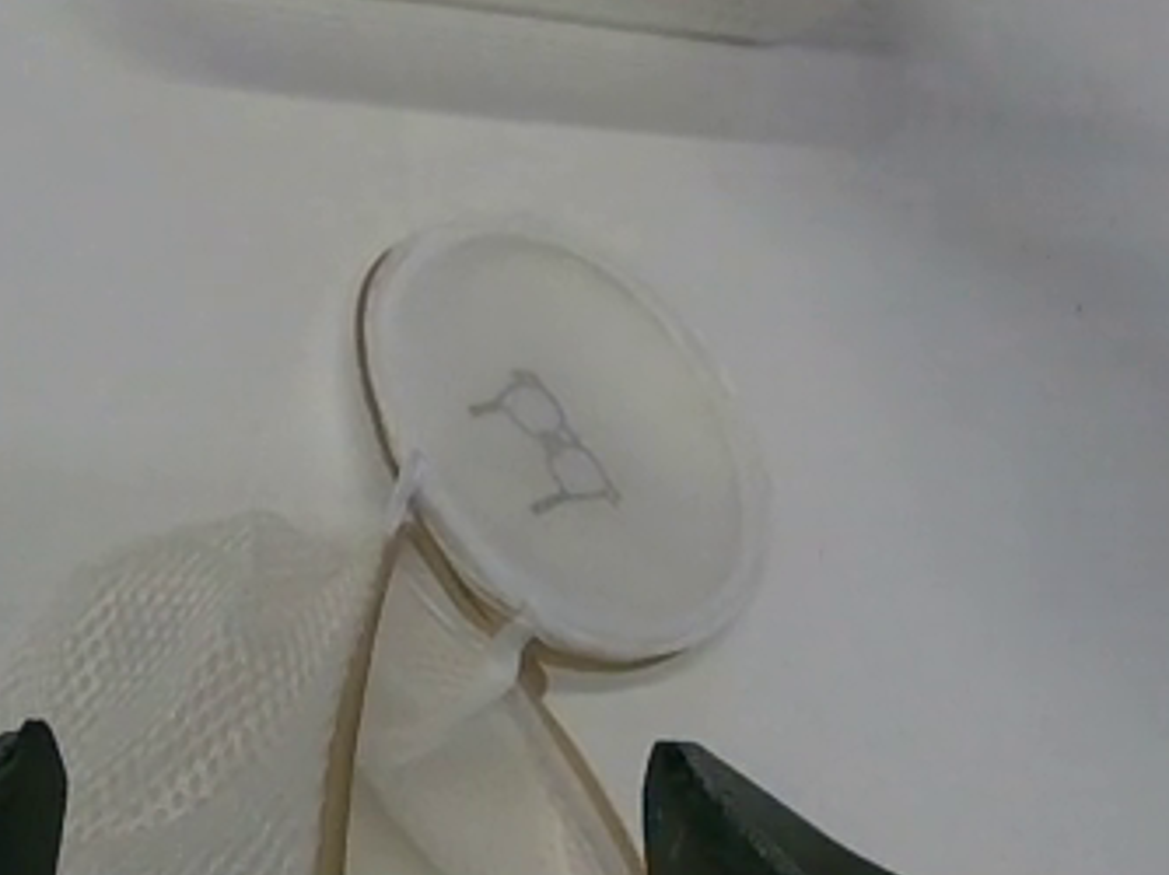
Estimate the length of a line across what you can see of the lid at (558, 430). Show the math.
True size ≈ 16.4 cm
Opposite edges: (426, 231), (699, 642)
Size in pixels = √((699 - 426)² + (642 - 231)²) = 493 px
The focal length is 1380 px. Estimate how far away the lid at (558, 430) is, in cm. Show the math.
Depth = focal length × true size / size in pixels = 1380 × 16.4 / 493 = 45.9 cm
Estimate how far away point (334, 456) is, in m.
0.43
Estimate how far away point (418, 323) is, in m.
0.45
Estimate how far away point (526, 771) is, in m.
0.41
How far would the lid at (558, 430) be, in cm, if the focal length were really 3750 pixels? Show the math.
Depth = focal length × true size / size in pixels = 3750 × 16.4 / 493 = 124.7 cm
